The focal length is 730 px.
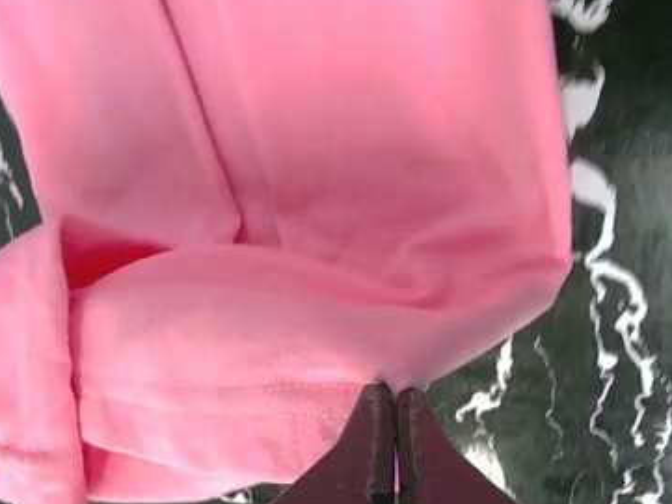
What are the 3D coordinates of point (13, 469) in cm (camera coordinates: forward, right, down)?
(21.8, -9.4, 6.4)

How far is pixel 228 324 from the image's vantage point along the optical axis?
191 mm

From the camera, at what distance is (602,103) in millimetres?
229

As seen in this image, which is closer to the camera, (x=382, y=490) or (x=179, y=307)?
(x=382, y=490)

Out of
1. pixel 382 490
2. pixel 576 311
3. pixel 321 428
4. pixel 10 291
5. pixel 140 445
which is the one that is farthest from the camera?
pixel 576 311

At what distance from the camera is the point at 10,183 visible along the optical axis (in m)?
0.36

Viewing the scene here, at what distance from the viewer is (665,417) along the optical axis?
264mm

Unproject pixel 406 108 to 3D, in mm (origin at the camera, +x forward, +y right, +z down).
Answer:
(249, 24, -48)

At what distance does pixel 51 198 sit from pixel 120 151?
0.05m

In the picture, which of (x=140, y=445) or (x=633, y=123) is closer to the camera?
(x=140, y=445)

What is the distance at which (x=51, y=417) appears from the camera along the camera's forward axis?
0.695 ft

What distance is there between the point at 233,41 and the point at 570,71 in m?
0.12

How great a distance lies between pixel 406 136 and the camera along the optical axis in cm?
25.3

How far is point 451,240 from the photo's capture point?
25.4 cm

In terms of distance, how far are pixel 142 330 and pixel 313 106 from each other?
0.11m

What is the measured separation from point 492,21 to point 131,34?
0.14m

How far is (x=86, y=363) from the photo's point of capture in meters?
0.21

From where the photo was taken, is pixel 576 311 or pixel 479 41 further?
pixel 576 311

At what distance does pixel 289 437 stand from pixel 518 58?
13.5 centimetres

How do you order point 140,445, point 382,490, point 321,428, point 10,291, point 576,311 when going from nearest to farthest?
point 382,490 < point 321,428 < point 140,445 < point 10,291 < point 576,311

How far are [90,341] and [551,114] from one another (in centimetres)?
15.5

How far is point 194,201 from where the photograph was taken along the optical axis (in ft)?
0.99

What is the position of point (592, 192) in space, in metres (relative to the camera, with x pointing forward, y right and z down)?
(0.242, 0.087, -0.020)
